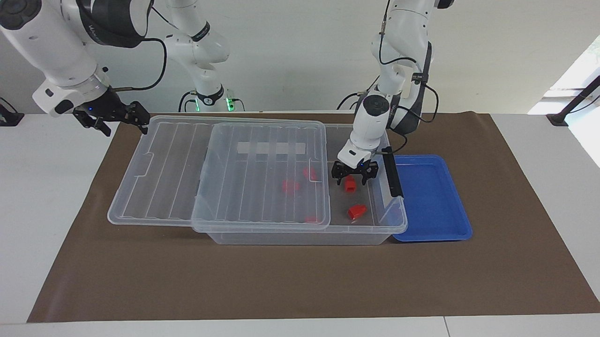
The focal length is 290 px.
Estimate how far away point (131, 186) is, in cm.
80.4
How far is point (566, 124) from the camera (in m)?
1.242
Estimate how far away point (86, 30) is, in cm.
51.3
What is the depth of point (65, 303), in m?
0.790
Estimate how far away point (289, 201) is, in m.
0.795
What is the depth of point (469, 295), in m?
0.827
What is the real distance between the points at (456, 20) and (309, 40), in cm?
81.8
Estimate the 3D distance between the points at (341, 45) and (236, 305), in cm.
146.7
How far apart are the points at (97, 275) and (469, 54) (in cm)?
212.2
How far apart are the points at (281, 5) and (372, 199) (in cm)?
111.8
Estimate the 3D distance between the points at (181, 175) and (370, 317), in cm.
66.1
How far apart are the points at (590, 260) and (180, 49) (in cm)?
156.5
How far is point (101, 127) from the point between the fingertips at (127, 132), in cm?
5.7
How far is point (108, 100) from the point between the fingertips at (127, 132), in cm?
14.9
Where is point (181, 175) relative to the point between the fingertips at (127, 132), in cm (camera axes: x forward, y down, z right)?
8.8, 11.4, 10.2
